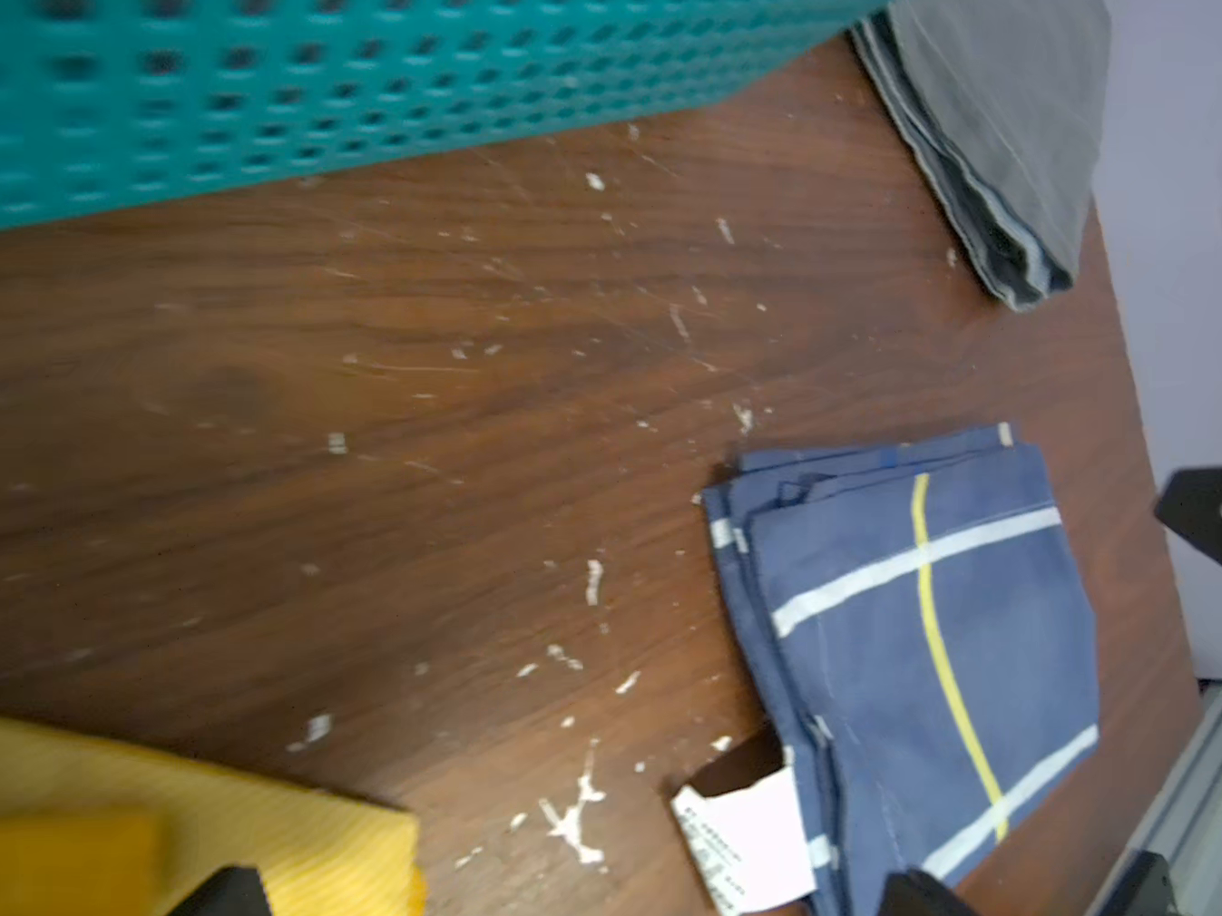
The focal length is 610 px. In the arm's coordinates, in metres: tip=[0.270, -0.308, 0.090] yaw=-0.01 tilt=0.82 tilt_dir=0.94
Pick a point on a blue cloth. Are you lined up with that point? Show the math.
Blue cloth: at (820, 555)
Spot straight below the gripper: (424, 763)
Gap right in the image ≈ 0.141 m
Gap up in the image ≈ 0.055 m
Image right, in the arm's axes = (cos(yaw), sin(yaw)) = (cos(-0.01), sin(-0.01)) = (1.000, -0.010)
Image up, in the arm's axes = (-sin(yaw), cos(yaw)) = (0.010, 1.000)
Move = gap right × image right + gap up × image up = 0.141 × (1.000, -0.010) + 0.055 × (0.010, 1.000) = (0.142, 0.054) m
Target = tip + move = (0.270, -0.308) + (0.142, 0.054) = (0.412, -0.254) m
Length of the move = √(0.142² + 0.054²) = 0.152 m
Lined up (within 0.02 m)? 0.152 ≥ 0.02, so no
